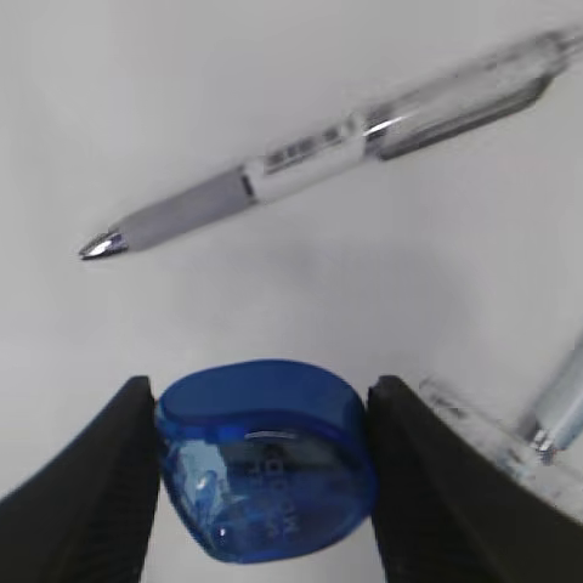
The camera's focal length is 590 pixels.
Q1. Could you tell me whether the blue pencil sharpener would fit into a gap 87 mm wide? Answer yes or no.
A1. yes

Q2. What's the spatial distance between the blue pencil sharpener located at column 267, row 473 and the white pen located at column 497, row 85? Roughly is fine.
A2. That's roughly 109 mm.

Q3. Check which of the white pen located at column 497, row 85 and the blue pencil sharpener is farther from the camera.
A3. The white pen is the farther one.

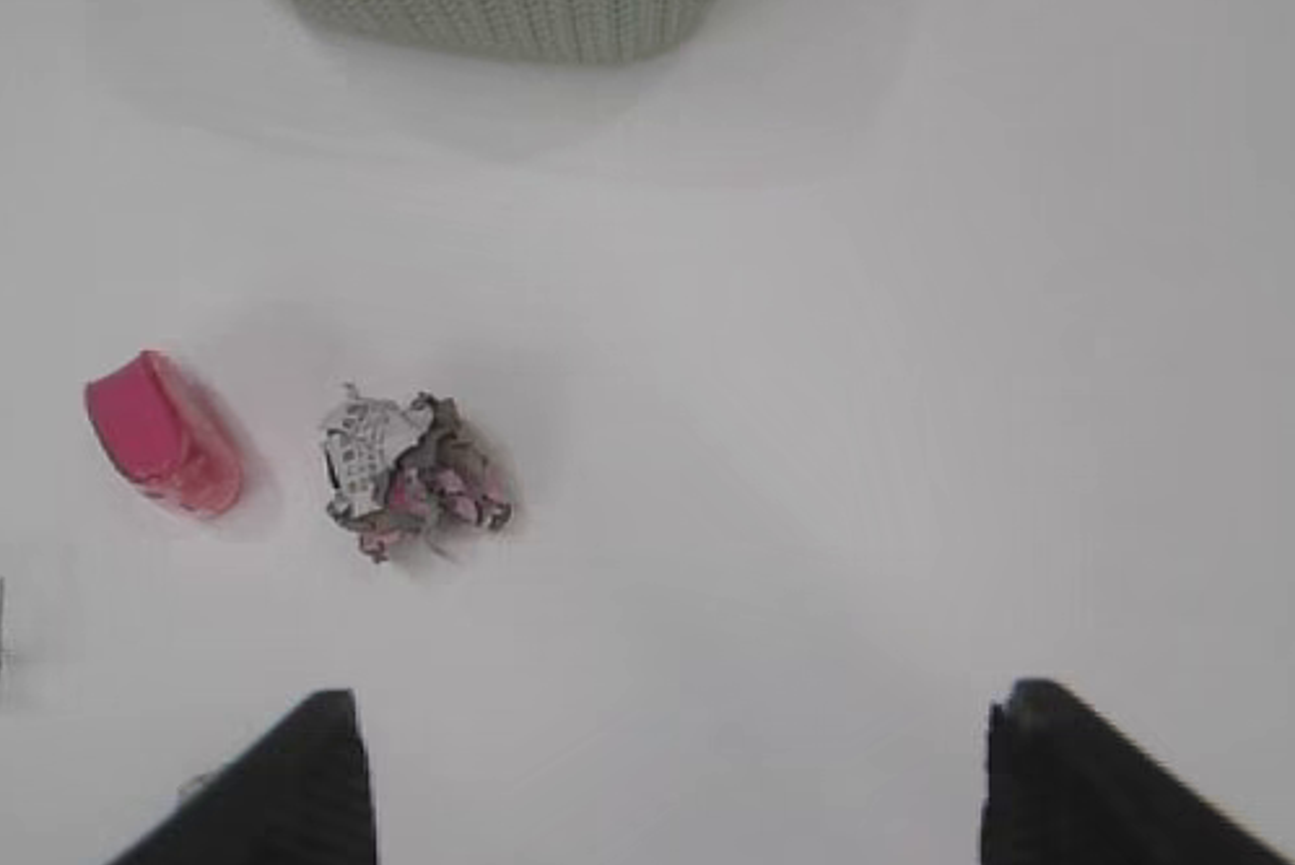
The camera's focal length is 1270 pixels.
Q4. Could you tell me whether the small pink plastic pencil sharpener would fit into a gap 10 mm wide? Answer yes or no.
A4. no

